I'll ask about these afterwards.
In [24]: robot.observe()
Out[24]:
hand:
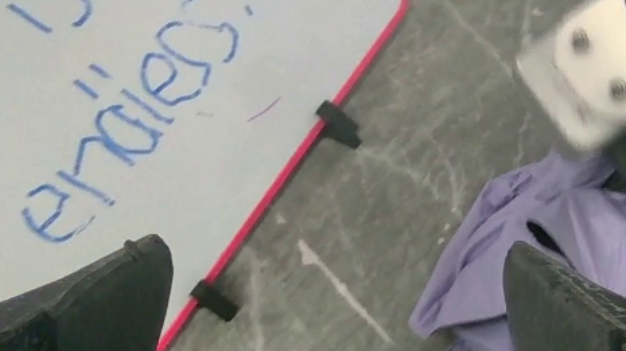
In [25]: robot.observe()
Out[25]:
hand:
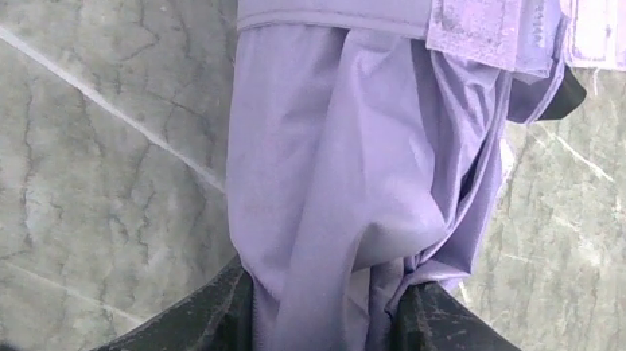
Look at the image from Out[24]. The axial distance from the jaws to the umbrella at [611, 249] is 7 centimeters.
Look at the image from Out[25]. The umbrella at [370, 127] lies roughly 6 centimeters from the fingertips.
